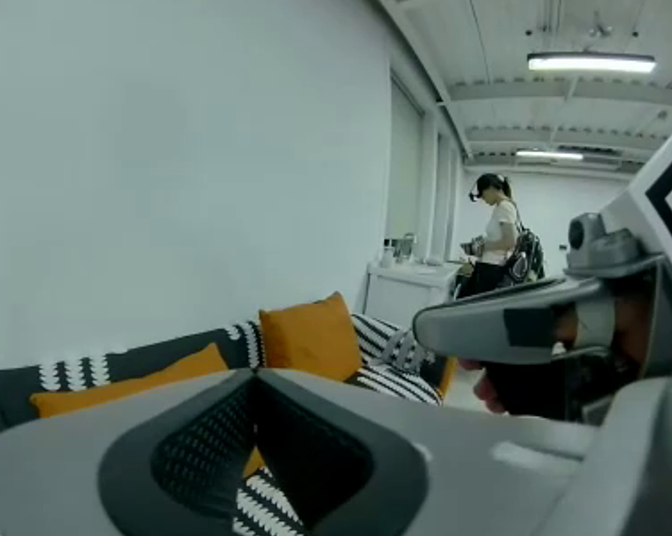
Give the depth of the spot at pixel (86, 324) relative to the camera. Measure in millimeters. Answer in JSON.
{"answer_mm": 514}
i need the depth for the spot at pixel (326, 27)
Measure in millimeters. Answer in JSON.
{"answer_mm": 1186}
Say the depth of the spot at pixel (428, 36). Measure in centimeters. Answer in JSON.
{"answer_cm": 210.1}
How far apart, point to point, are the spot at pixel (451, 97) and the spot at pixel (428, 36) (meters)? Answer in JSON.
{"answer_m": 1.118}
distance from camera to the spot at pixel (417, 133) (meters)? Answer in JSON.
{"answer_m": 3.198}
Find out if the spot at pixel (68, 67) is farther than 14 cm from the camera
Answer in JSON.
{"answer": true}
